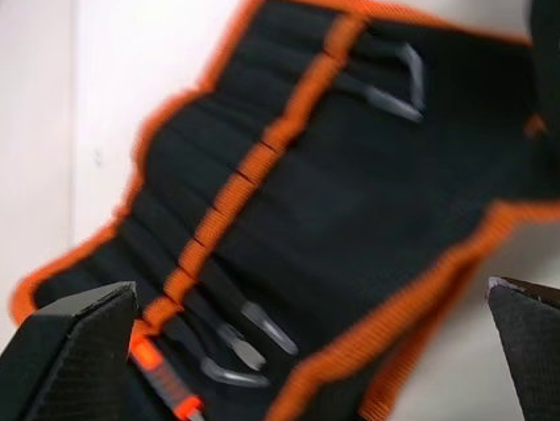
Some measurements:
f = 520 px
straight-line distance the point at 239,90 to the orange handle near 179,395: 0.126 m
foreground pick, the orange handle near 179,395 vs the point at 120,305: The point at 120,305
the point at 200,338 distance from viewpoint: 0.191 m
straight-line distance the point at 336,93 to the point at 88,48: 0.192 m
estimated depth of the point at 239,90: 0.225 m
the point at 104,337 depth: 0.080 m
nearest pick (the point at 88,48, the point at 505,346): The point at 505,346
